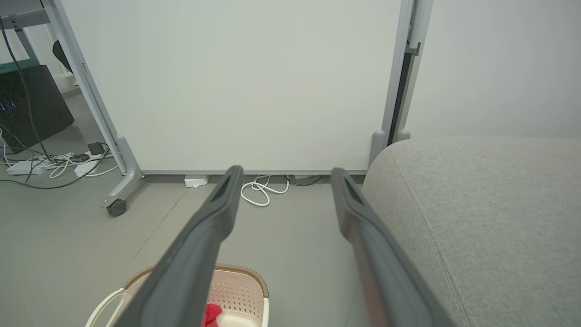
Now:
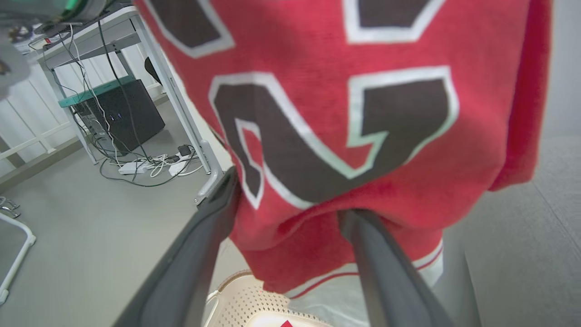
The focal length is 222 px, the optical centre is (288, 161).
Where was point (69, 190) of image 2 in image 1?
out of view
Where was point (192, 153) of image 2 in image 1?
[105, 152]
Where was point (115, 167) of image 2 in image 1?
[4, 166]
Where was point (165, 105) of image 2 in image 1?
[76, 98]
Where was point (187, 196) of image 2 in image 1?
[96, 199]
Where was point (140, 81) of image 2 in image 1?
[45, 66]
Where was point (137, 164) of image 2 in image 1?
[33, 163]
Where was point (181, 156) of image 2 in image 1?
[92, 155]
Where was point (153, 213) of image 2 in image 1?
[50, 218]
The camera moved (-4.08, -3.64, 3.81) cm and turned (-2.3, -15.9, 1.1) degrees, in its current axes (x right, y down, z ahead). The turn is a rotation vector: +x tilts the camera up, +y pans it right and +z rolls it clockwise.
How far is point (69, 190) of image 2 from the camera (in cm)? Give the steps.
Match in image 1: out of view, so can't triangulate
Estimated depth: about 140.2 cm
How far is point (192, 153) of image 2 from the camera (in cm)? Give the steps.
Match in image 1: (105, 152)
Lens distortion: small
With the camera's turn undone = (105, 152) rotated by (2.3, 15.9, -1.1) degrees = (191, 148)
Parallax in y = 148 - 153 = -5 px, too small to triangulate
Estimated depth: about 138.5 cm
